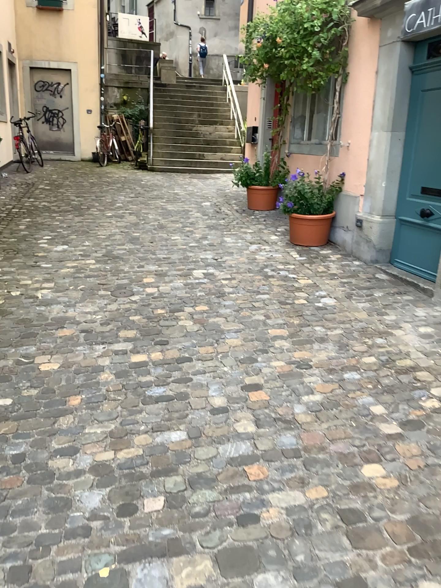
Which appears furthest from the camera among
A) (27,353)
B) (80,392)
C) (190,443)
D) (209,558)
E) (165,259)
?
(165,259)

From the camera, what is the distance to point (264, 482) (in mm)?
2031

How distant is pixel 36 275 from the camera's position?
4.28 metres

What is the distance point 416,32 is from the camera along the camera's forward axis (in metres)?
3.09

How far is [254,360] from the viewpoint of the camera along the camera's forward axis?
3.02 m

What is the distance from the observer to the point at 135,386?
8.91 feet

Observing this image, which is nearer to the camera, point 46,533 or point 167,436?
point 46,533

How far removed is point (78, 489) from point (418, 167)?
3885mm

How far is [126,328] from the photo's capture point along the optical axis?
3395mm

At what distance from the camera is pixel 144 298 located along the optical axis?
389cm

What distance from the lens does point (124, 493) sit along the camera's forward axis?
1.96 metres

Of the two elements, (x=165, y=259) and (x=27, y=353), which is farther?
(x=165, y=259)

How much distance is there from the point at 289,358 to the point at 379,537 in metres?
1.38

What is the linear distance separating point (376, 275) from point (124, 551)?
3.55 m

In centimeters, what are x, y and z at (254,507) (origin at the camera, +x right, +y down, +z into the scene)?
(14, 85, 190)

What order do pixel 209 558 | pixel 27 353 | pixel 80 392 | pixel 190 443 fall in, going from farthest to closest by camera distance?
pixel 27 353
pixel 80 392
pixel 190 443
pixel 209 558

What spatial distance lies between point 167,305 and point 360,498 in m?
2.19

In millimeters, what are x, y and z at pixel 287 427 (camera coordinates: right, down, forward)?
(329, 681, 2391)

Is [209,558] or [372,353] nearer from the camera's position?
[209,558]

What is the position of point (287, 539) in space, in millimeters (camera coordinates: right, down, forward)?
(240, 898, 1748)

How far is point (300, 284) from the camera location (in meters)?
4.30

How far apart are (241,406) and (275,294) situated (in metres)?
1.67

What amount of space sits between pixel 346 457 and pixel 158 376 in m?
1.14
